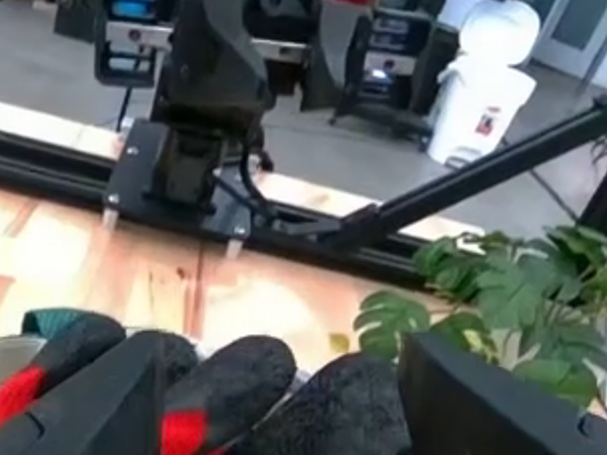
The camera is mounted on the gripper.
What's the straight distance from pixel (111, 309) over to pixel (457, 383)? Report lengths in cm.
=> 37.7 centimetres
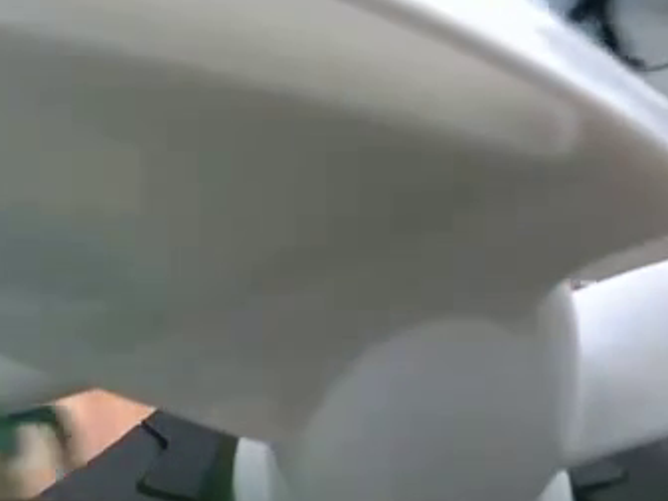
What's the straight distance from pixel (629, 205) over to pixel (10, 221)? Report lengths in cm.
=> 4.9 centimetres
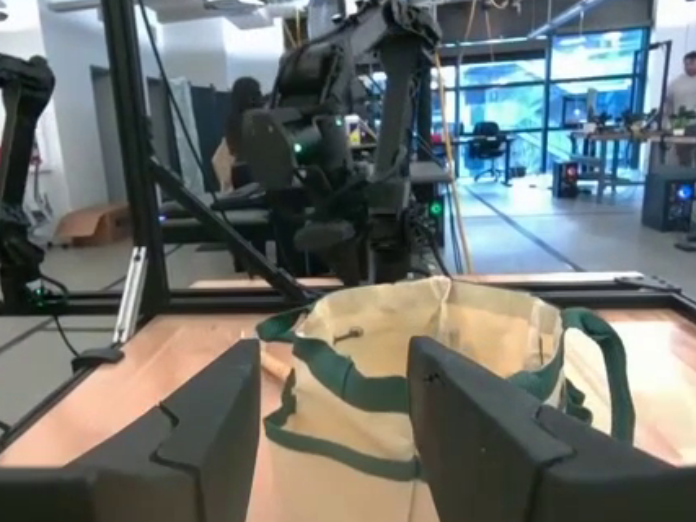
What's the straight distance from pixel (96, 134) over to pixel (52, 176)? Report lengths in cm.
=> 70.4 centimetres
